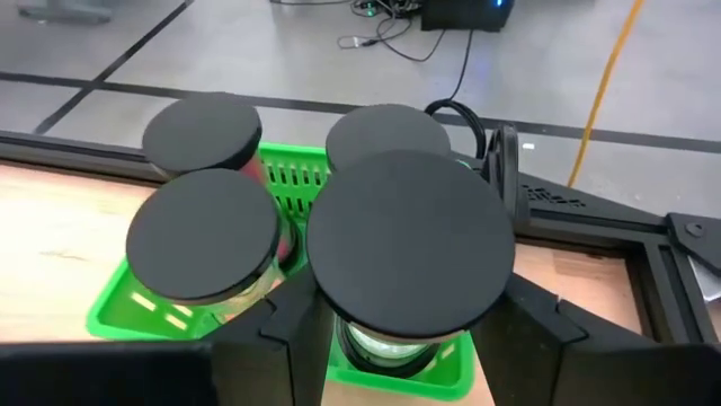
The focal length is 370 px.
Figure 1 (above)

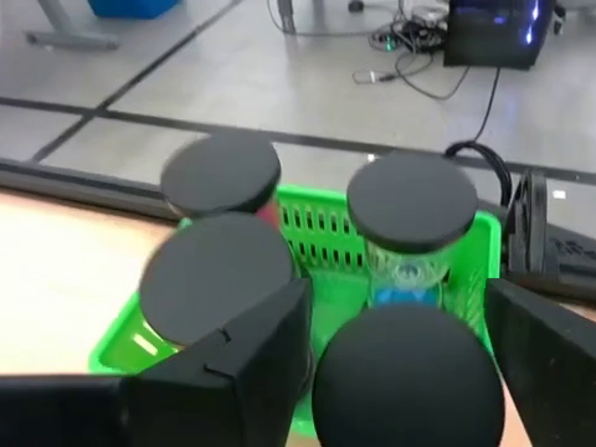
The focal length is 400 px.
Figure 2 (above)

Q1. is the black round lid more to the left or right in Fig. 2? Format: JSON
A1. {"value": "right"}

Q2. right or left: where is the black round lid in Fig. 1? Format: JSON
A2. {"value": "left"}

